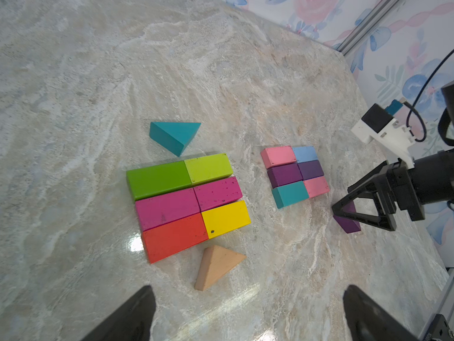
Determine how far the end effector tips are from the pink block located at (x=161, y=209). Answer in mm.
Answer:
Close to 145 mm.
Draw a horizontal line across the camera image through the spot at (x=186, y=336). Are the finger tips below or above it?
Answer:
In the camera image, the finger tips are above the spot at (x=186, y=336).
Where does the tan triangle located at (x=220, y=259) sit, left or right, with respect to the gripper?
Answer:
I'm going with left.
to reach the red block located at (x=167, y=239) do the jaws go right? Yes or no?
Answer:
no
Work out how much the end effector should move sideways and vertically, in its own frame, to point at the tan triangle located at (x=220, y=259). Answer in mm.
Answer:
Move 31 mm left and 72 mm down.
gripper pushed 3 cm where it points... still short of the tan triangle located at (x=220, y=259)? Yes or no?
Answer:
yes
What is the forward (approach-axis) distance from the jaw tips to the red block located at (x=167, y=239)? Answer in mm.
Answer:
90 mm or so.
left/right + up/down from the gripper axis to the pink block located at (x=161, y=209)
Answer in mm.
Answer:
You'd move 92 mm left and 30 mm down.
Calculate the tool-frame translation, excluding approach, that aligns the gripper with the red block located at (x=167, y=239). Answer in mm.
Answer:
Move the gripper 83 mm left and 51 mm down.
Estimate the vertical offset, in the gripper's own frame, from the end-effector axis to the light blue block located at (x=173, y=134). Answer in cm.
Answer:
It's 3 cm up.
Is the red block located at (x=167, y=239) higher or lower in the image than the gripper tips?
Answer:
In the image, the red block located at (x=167, y=239) appears higher than the gripper tips.
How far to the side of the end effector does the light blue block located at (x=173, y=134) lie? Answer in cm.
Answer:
Close to 9 cm left.
